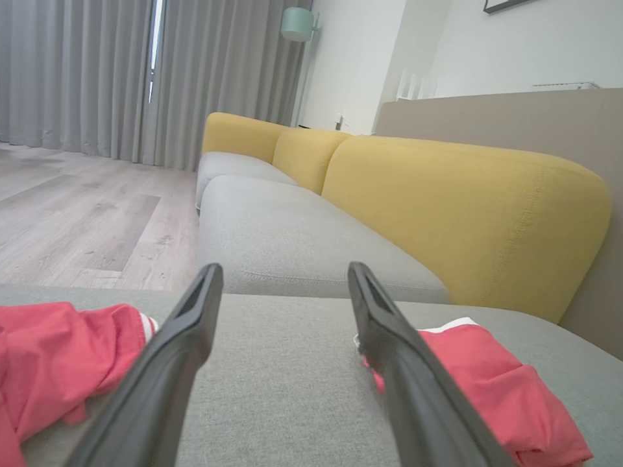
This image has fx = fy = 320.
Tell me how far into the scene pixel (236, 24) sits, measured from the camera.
Estimated at 3.17 m.
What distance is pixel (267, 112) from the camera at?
3.50 m or so.
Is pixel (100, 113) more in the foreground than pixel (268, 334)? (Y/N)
N
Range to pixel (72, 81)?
It's 2.84 m away.
